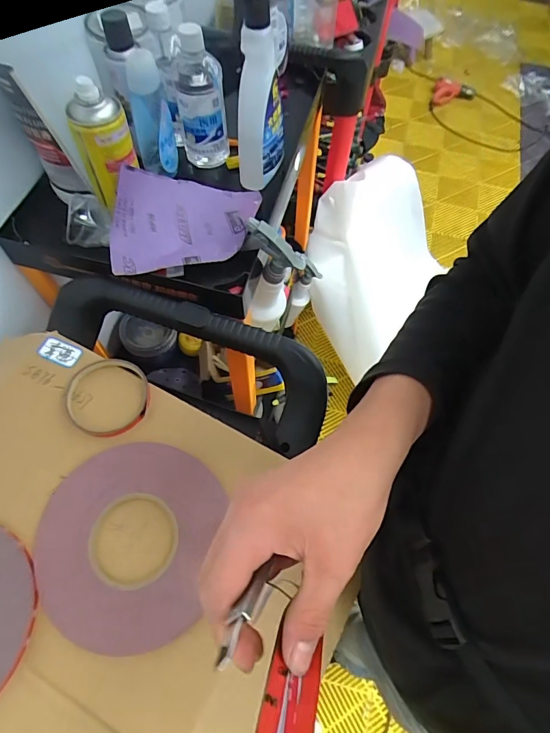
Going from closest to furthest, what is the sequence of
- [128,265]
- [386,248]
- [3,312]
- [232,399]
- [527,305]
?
1. [527,305]
2. [128,265]
3. [3,312]
4. [232,399]
5. [386,248]

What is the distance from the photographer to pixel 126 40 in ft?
1.643

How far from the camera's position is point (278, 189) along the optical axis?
708 millimetres

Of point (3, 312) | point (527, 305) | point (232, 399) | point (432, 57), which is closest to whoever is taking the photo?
point (527, 305)

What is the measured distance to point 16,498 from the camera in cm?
41.0

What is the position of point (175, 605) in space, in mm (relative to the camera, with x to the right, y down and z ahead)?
(-88, 213, 372)

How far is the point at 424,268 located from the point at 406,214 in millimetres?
286

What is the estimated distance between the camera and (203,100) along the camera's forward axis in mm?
543

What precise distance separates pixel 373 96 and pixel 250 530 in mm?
1652

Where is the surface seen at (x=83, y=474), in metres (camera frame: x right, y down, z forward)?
(-0.190, 0.107, 0.414)

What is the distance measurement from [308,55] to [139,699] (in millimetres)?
885

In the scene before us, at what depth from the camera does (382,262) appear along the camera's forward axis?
4.651 feet

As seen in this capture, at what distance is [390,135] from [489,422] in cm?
196.9

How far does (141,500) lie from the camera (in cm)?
41.0

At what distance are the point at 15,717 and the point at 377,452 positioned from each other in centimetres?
36.0

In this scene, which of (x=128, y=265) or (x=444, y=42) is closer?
(x=128, y=265)

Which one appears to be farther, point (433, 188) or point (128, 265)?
point (433, 188)

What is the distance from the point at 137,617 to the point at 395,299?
1.407 m

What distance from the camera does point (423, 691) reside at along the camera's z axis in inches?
11.88

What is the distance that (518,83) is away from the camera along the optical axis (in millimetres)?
2063

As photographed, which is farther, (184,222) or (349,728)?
(349,728)

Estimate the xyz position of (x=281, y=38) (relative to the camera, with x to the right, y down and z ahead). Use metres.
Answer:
(0.009, -0.470, 0.600)

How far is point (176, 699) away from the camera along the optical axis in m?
0.357
